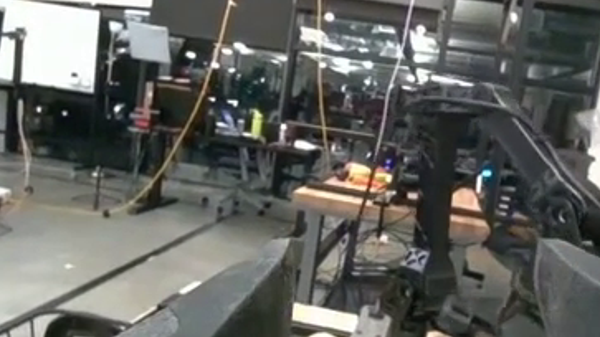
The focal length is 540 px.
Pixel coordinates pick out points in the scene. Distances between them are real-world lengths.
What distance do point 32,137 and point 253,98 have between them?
1801 millimetres

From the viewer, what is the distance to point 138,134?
4404mm

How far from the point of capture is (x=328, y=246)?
2427 mm

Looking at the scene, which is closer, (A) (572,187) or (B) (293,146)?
(A) (572,187)

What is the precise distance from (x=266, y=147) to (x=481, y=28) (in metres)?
1.981

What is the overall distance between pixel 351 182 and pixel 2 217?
2518 millimetres

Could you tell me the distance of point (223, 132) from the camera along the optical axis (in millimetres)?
4305

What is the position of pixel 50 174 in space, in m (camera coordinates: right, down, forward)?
(-2.013, 0.048, 4.629)

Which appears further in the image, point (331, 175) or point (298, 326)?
point (331, 175)

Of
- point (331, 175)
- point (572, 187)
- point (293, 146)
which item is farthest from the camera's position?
point (293, 146)

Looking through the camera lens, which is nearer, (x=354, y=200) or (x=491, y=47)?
(x=354, y=200)

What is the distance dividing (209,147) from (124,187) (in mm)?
739

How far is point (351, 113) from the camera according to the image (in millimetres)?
4389

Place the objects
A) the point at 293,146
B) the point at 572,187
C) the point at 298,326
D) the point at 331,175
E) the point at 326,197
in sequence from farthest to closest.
the point at 293,146, the point at 331,175, the point at 326,197, the point at 298,326, the point at 572,187

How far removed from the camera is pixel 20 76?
381.1 cm

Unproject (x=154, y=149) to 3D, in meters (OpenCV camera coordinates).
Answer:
(-1.129, -0.149, 4.397)

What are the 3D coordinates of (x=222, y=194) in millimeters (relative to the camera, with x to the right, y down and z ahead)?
(-654, 223, 4757)

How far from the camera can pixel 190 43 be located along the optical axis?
4.579 m

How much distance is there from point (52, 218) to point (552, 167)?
3753 mm

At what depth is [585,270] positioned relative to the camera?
0.271 feet

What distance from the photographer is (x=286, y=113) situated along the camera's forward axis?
14.491 ft

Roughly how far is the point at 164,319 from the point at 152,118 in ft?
14.160

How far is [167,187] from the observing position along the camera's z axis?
4.725m
